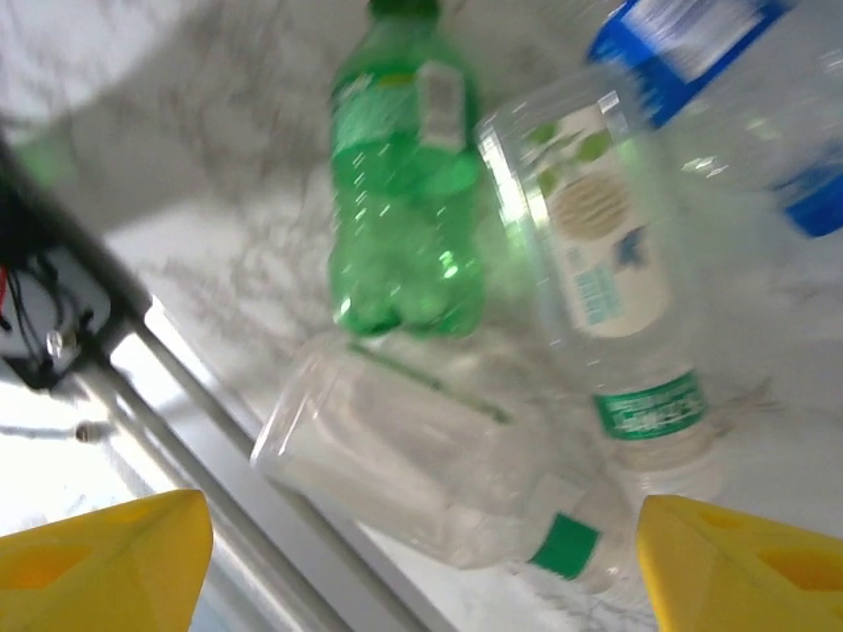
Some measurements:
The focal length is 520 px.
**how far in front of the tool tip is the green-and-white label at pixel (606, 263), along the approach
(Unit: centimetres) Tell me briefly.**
Something like 10 cm.

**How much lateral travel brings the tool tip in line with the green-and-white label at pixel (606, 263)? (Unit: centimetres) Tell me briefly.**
Close to 6 cm to the right.

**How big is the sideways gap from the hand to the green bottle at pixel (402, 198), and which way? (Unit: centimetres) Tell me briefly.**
Looks like 1 cm to the left.

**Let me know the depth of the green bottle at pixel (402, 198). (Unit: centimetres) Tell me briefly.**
Close to 19 cm.

